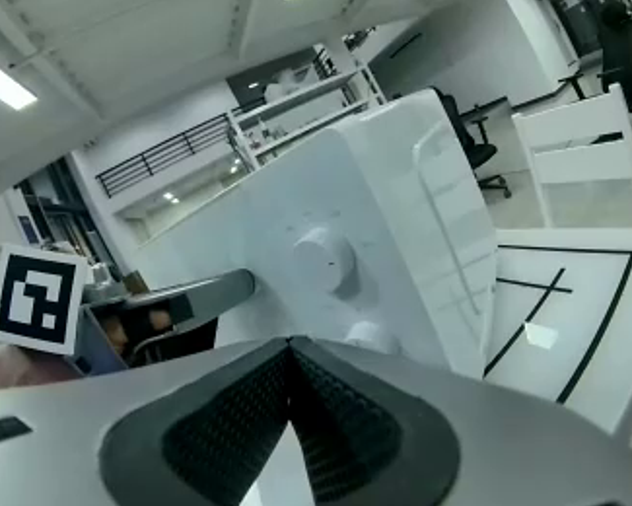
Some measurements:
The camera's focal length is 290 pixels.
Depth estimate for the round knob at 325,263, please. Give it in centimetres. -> 17.8 centimetres
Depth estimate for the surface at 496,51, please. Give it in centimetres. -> 390.6 centimetres
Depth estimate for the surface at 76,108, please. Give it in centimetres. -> 234.5 centimetres
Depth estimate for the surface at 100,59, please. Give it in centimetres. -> 193.5 centimetres
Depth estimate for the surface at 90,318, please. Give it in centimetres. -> 16.6 centimetres
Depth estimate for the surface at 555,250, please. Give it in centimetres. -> 34.3 centimetres
